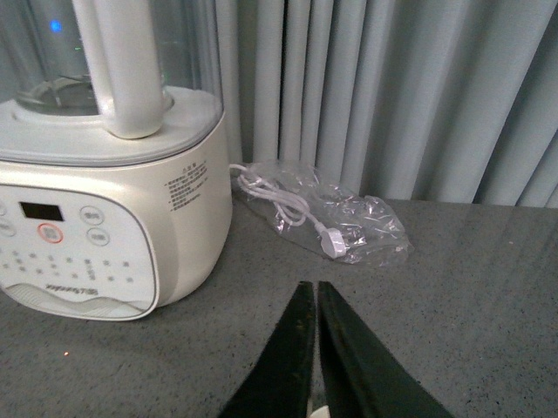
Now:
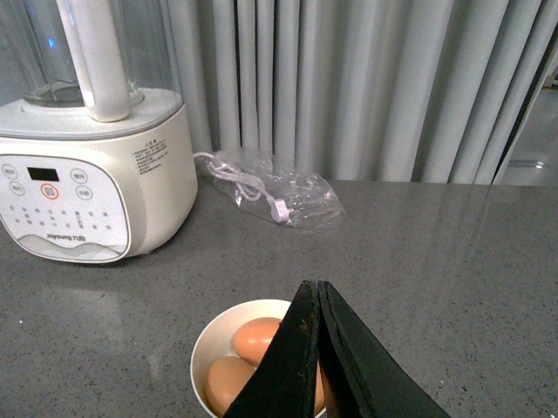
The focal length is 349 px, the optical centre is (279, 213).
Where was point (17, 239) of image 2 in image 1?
[5, 288]
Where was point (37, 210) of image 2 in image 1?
[32, 255]
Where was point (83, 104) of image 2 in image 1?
[96, 112]
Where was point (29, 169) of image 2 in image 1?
[22, 204]
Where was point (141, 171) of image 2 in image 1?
[175, 206]
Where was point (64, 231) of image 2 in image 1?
[70, 282]
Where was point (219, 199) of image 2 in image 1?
[254, 223]
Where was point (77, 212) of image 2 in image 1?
[87, 261]
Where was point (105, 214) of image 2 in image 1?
[125, 264]
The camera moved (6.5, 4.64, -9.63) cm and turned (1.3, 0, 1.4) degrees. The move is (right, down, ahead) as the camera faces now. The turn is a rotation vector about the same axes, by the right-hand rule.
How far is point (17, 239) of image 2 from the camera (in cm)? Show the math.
In image 1: (5, 288)
Lens distortion: small
Corrected for the turn = (5, 288) rotated by (-1.3, 0, -1.4) degrees = (6, 303)
Shift in y = 303 − 239 = 64 px
Pixels from centre = 303 − 213 = 90 px
Depth = (focal length × move down − pixels from centre × move ahead) ÷ shift = (349 × 4.64 − 90 × (-9.63)) ÷ 64 = (1619.36 − (-866.7)) ÷ 64 = 2486.06 ÷ 64 = 38.8 cm
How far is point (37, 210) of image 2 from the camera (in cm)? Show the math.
In image 1: (32, 255)
Lens distortion: small
Corrected for the turn = (32, 255) rotated by (-1.3, 0, -1.4) degrees = (32, 269)
Shift in y = 269 − 210 = 59 px
Pixels from centre = 269 − 213 = 56 px
Depth = (focal length × move down − pixels from centre × move ahead) ÷ shift = (349 × 4.64 − 56 × (-9.63)) ÷ 59 = (1619.36 − (-539.28)) ÷ 59 = 2158.64 ÷ 59 = 36.6 cm
